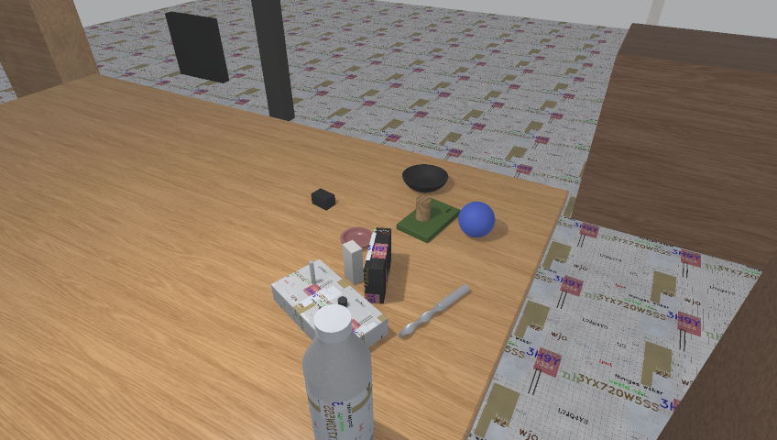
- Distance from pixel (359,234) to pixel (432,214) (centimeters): 13
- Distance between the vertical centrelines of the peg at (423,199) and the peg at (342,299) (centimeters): 24
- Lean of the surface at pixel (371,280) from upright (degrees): 0
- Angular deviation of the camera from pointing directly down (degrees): 54
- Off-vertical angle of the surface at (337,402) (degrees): 0
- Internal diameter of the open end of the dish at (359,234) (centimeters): 4
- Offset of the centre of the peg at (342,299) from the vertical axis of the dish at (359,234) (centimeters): 16
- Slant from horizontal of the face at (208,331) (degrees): 0
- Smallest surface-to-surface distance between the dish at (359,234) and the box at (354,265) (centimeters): 4
